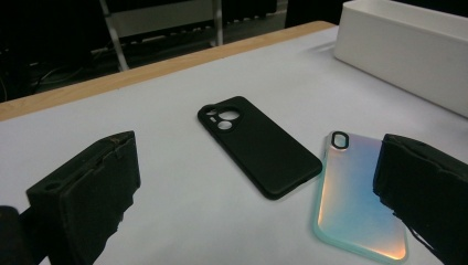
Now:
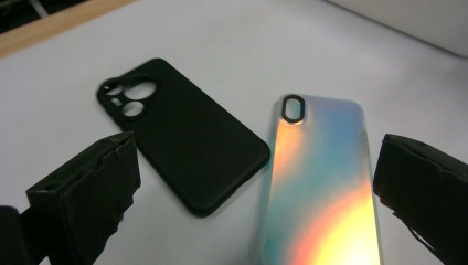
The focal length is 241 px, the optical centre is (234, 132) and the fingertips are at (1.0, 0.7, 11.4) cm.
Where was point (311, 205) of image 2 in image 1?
[353, 203]
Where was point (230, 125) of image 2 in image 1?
[293, 144]
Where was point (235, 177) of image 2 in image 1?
[296, 178]
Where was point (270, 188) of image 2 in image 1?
[323, 189]
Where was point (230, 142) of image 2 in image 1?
[293, 155]
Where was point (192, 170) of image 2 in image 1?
[266, 168]
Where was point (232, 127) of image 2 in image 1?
[295, 145]
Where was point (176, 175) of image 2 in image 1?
[255, 169]
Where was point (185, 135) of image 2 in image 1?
[261, 146]
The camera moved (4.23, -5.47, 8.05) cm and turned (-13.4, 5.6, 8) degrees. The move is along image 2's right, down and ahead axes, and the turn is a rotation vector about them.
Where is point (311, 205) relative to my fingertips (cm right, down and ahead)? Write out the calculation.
Same point in image 1: (353, 203)
Lens distortion: small
Corrected for the turn = (353, 203) rotated by (13.4, -5.6, -8) degrees = (326, 129)
Shift in y = 129 - 205 = -76 px
Pixels from centre = 129 - 132 = -3 px
Depth = (focal length · move down - pixels from centre · move ahead) / shift = (241 · (-5.47) - (-3) · 8.05) / (-76) = (-1318.27 - (-24.15)) / (-76) = -1294.12 / (-76) = 17.0 cm
Right of the camera = (x - centre x) · depth / focal length = (311 - 234) · 17.0 / 241 = 5.4 cm
Down from the camera = (y - centre y) · depth / focal length = (205 - 132) · 17.0 / 241 = 5.1 cm
Offset = (right, down, depth) - fingertips = (5.4, 5.1, 17.0) - (1.0, 0.7, 11.4) = (4.4, 4.4, 5.6) cm
Would the fingertips close on that exact spot? no
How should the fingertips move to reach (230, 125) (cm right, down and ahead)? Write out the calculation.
Same point in image 1: (293, 144)
Lens distortion: small
Corrected for the turn = (293, 144) rotated by (13.4, -5.6, -8) degrees = (267, 81)
Shift in y = 81 - 125 = -44 px
Pixels from centre = 81 - 132 = -51 px
Depth = (focal length · move down - pixels from centre · move ahead) / shift = (241 · (-5.47) - (-51) · 8.05) / (-44) = (-1318.27 - (-410.55)) / (-44) = -907.72 / (-44) = 20.6 cm
Right of the camera = (x - centre x) · depth / focal length = (230 - 234) · 20.6 / 241 = -0.3 cm
Down from the camera = (y - centre y) · depth / focal length = (125 - 132) · 20.6 / 241 = -0.6 cm
Offset = (right, down, depth) - fingertips = (-0.3, -0.6, 20.6) - (1.0, 0.7, 11.4) = (-1.3, -1.3, 9.2) cm
Would the fingertips close on that exact spot? no
